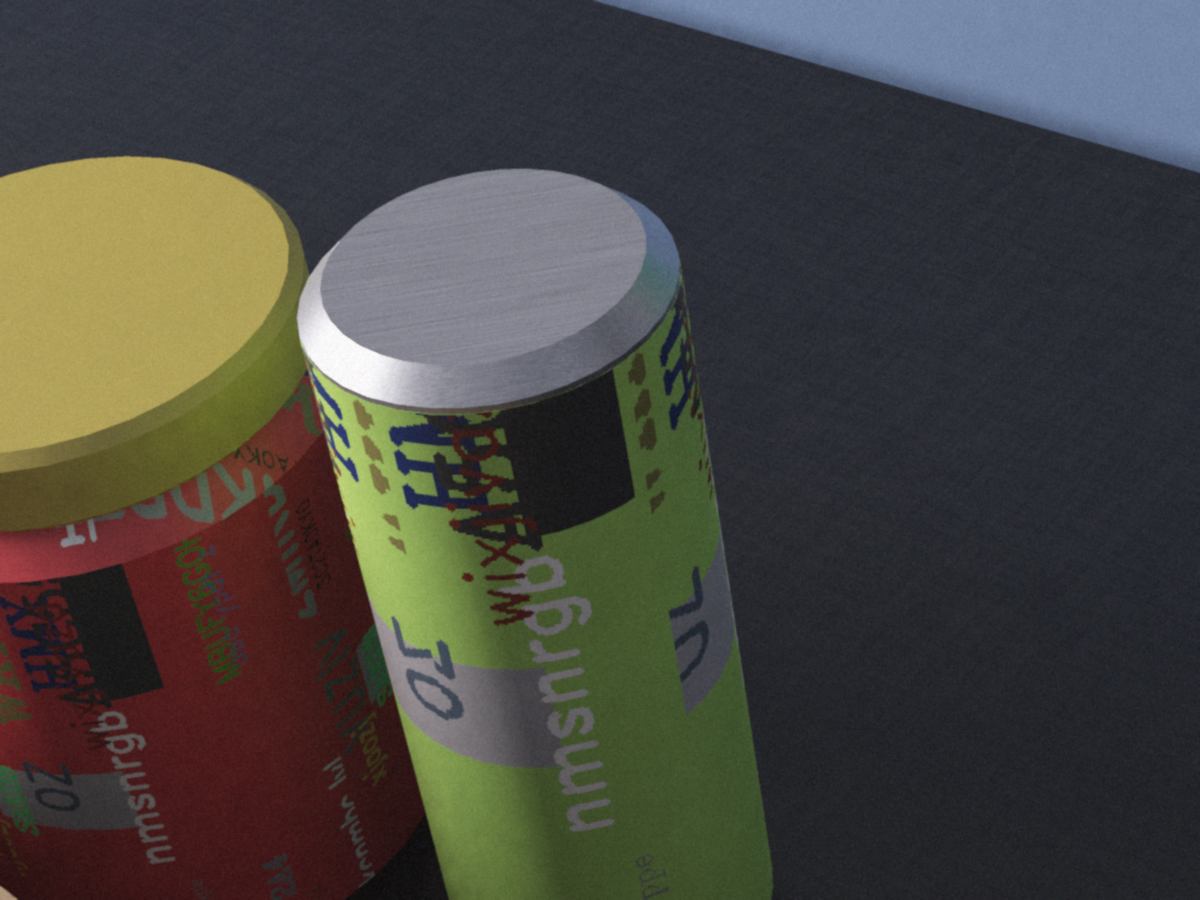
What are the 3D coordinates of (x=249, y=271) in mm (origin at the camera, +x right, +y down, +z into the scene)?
(-54, -27, 412)

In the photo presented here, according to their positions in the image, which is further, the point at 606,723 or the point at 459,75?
the point at 459,75

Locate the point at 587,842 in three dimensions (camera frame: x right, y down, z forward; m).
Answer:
(-0.002, 0.058, 0.401)

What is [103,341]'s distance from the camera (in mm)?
403

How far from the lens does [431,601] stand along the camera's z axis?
1.230ft

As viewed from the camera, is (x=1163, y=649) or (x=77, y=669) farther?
(x=1163, y=649)

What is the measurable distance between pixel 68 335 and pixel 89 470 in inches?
1.11

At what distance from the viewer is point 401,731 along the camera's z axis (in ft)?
1.48

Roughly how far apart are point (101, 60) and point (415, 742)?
34.0 centimetres

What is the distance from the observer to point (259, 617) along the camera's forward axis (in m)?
0.41

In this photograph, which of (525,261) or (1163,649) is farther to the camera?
(1163,649)

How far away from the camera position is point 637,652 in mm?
382

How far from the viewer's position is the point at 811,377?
1.816 feet

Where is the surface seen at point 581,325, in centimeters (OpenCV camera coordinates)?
(-0.2, -1.6, 35.2)

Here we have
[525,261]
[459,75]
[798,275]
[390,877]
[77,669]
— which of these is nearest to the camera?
[525,261]

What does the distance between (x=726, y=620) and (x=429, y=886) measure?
0.300 ft

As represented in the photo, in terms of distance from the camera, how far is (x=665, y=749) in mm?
395

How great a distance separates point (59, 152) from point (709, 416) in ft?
0.67

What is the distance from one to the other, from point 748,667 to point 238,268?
13.2cm

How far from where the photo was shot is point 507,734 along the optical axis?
388mm

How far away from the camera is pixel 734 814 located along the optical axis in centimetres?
41.7

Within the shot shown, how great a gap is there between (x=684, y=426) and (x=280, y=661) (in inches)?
3.38

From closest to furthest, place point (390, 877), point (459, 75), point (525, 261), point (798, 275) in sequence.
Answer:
point (525, 261)
point (390, 877)
point (798, 275)
point (459, 75)
